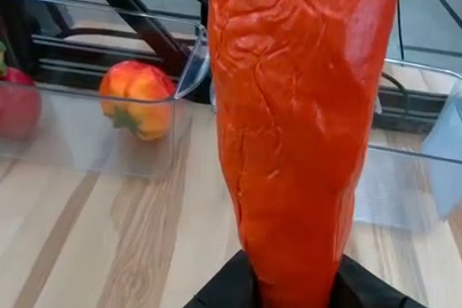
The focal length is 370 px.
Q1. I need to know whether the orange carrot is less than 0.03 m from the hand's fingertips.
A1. No.

